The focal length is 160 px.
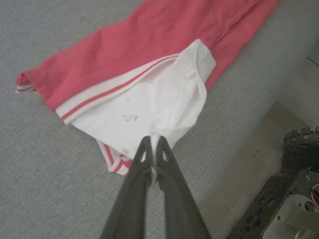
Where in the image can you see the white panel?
[153,109]

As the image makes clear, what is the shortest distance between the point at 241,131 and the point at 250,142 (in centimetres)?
42.7

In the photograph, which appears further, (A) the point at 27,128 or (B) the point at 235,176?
(B) the point at 235,176

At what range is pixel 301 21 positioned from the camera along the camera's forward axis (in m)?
0.284

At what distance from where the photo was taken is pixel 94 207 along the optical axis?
15.4cm

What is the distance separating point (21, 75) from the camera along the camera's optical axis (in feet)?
0.456

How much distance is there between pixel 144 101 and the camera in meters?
0.159

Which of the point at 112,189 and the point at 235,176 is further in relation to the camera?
the point at 235,176

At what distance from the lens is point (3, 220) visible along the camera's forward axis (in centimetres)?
13.7

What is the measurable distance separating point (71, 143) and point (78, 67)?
0.077 metres

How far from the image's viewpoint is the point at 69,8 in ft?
0.706

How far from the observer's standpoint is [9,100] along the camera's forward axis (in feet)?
0.555

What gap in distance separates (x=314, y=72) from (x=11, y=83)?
3.388 feet

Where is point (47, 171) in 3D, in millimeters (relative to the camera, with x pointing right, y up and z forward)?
(-112, -52, 154)

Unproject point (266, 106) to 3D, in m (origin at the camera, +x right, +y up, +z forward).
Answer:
(0.158, 0.019, 0.245)

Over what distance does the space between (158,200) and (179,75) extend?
0.130 metres

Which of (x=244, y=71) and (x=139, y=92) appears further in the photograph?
(x=244, y=71)

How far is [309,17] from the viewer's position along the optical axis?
0.959ft
